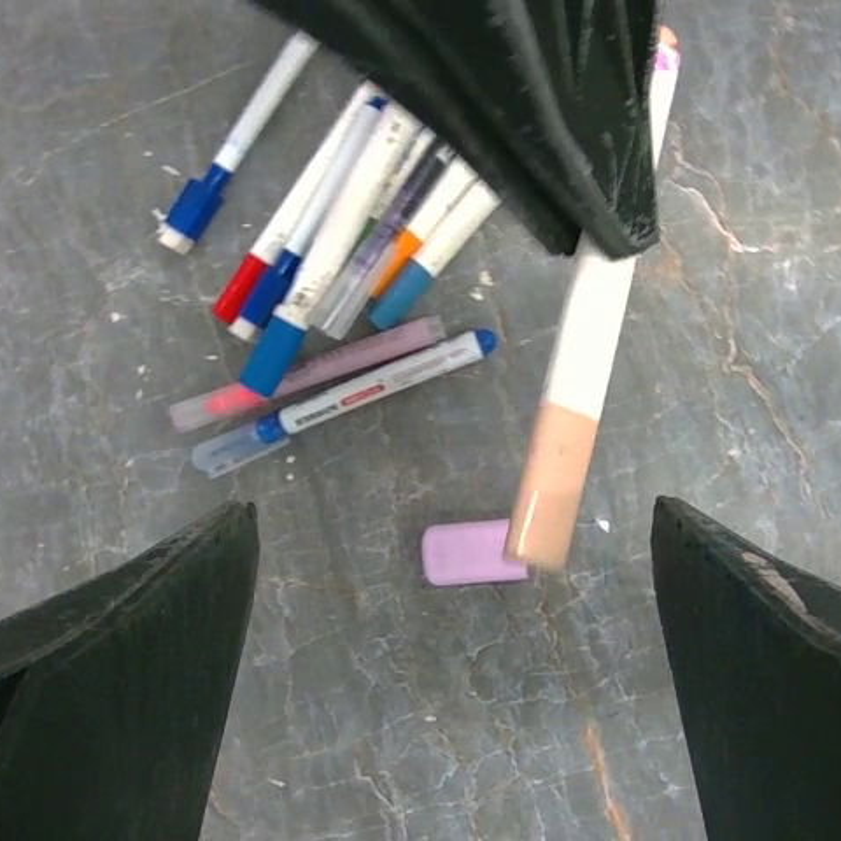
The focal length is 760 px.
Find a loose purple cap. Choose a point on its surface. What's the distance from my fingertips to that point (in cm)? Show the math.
Where the fingertips would meet: pixel (452, 517), depth ~ 14.9 cm
Loose purple cap: pixel (470, 552), depth ~ 29.1 cm
Ahead = object depth - fingertip depth = 29.1 - 14.9 = 14.2 cm
Right of the fingertips ~ 0.5 cm
Down from the fingertips ~ 3.1 cm
Distance = sqrt(ahead**2 + right**2 + down**2) = sqrt(14.2**2 + 0.5**2 + 3.1**2) = 14.5 cm
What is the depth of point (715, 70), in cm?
30.2
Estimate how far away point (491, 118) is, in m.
0.123
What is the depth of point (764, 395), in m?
0.298
